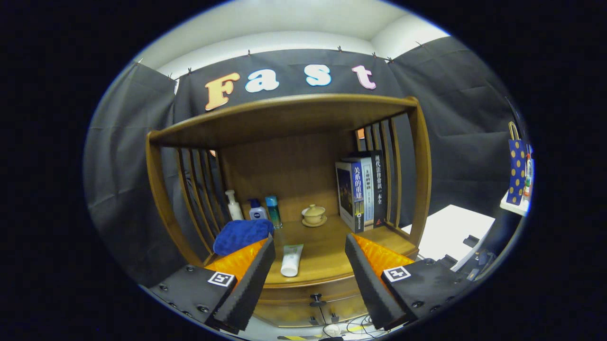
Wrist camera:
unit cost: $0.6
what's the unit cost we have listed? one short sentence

The unit cost is $0.6.

Taking the point at (271,113) as the closer one, how much farther is the point seen at (327,255)?

6.2 cm

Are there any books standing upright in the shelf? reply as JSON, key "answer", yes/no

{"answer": "yes"}

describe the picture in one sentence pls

A fisheye view past a gripper's two jaws into a wooden shelf holding toiletries, a blue cloth, a small lidded cup and some books, with black drapes behind it.

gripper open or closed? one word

Open

